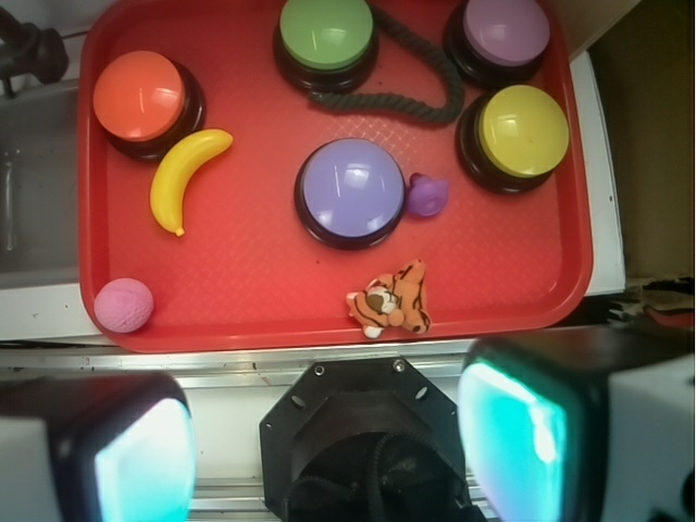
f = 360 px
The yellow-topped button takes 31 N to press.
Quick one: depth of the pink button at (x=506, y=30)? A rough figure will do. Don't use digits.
Twenty-seven centimetres.
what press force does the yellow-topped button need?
31 N
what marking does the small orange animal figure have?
dark stripes
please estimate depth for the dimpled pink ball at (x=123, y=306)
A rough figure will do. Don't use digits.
Twenty-six centimetres.
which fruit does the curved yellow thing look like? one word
banana
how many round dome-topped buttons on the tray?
five
